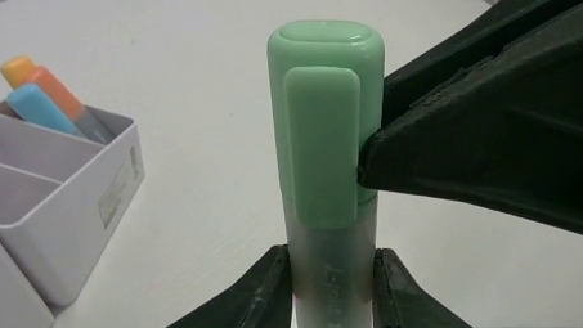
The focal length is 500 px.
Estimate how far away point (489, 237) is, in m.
0.506
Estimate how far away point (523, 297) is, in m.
0.476
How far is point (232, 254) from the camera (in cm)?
43.7
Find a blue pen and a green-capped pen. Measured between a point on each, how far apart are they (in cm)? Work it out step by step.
Blue pen: at (28, 99), depth ≈ 35.4 cm
Green-capped pen: at (326, 66), depth ≈ 9.4 cm
Offset in the image plane ≈ 22.9 cm
Depth offset = 35.4 - 9.4 = 26.0 cm
Total distance = sqrt(offset in the image plane^2 + depth offset^2) = sqrt(22.9^2 + 26.0^2) = 34.6 cm
